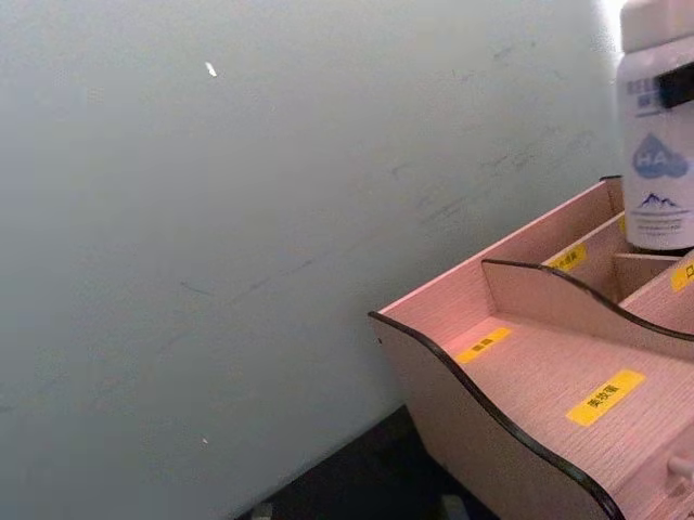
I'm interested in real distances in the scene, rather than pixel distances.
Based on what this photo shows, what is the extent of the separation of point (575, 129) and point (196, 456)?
50.9cm

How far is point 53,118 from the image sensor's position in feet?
0.999

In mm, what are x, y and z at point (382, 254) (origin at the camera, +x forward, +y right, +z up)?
(410, 32, 0)

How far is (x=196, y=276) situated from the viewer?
1.163 feet

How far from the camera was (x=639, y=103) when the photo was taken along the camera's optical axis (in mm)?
259

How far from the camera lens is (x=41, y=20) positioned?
294mm

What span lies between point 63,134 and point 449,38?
1.113 ft

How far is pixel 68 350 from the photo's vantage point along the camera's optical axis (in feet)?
1.079

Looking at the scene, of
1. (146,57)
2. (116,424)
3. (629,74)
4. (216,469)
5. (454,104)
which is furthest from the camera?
(454,104)

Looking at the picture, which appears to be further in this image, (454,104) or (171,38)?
(454,104)

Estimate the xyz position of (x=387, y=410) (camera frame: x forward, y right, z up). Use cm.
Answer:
(43.5, 4.0, -16.0)

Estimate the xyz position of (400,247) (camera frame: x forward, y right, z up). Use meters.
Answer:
(0.416, 0.050, 0.006)

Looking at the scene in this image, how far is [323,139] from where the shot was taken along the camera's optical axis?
375 millimetres

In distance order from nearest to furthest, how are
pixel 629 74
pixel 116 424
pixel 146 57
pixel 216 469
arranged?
pixel 629 74 → pixel 146 57 → pixel 116 424 → pixel 216 469

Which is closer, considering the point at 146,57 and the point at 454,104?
the point at 146,57

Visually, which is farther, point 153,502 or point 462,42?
point 462,42

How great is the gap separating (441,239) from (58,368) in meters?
0.351

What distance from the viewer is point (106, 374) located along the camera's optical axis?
0.341 meters

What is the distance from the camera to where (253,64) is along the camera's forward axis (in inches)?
13.63

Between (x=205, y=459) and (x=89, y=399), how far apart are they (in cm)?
11.2

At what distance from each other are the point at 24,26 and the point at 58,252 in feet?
0.518

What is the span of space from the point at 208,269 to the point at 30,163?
0.146 meters

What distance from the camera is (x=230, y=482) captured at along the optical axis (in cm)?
39.0
